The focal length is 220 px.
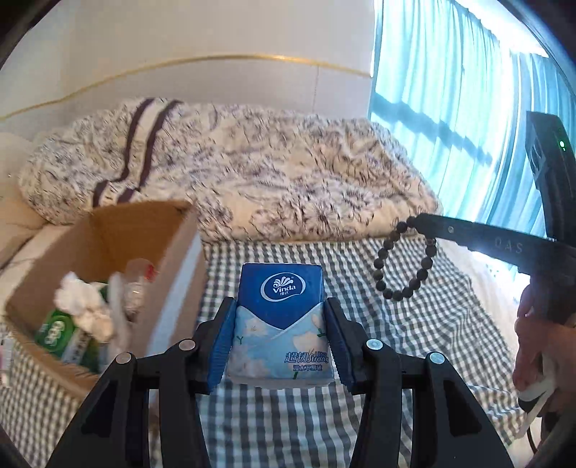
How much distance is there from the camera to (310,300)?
0.119m

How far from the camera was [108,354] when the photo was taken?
18.7cm

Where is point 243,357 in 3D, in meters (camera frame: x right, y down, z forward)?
(-0.017, 0.053, 0.096)

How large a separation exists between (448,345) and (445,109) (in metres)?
1.716

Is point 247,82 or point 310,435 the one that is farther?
point 247,82

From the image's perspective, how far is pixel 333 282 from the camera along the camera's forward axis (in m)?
0.406

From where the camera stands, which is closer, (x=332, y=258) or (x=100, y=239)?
(x=100, y=239)

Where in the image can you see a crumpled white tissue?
(84, 306)

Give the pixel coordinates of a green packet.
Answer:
(68, 334)

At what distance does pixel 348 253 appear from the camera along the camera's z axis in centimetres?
47.0

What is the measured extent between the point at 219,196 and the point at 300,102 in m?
0.896

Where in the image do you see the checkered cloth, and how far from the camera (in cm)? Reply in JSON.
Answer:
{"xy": [413, 345], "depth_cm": 28.2}

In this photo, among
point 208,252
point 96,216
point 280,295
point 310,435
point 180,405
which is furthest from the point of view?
point 208,252

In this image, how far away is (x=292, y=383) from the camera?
97mm

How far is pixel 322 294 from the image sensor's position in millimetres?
123

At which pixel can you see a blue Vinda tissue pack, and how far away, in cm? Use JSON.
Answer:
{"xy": [281, 320], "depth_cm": 10.9}

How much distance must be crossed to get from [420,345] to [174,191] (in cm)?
62.0

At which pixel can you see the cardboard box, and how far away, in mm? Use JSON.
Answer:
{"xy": [172, 273], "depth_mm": 206}

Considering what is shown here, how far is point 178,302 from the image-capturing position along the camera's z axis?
21.0 centimetres

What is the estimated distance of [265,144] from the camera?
65.5cm

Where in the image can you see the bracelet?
[404,259]

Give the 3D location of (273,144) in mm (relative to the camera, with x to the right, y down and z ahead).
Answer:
(-17, -327, 654)

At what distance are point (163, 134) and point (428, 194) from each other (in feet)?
2.791
